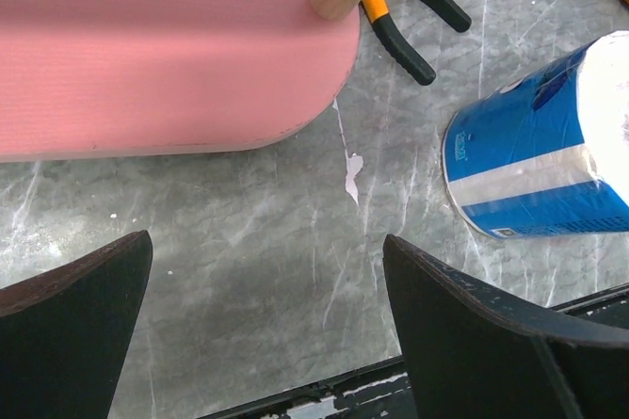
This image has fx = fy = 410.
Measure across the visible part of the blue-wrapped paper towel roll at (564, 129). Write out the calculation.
Physical size ≈ 9.9 cm
Edges: (560, 59), (570, 233)
Apparent size = √((570 − 560)² + (233 − 59)²) = 174 px
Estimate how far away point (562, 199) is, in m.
0.22
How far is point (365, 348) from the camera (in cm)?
25.7
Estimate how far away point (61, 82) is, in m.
0.20
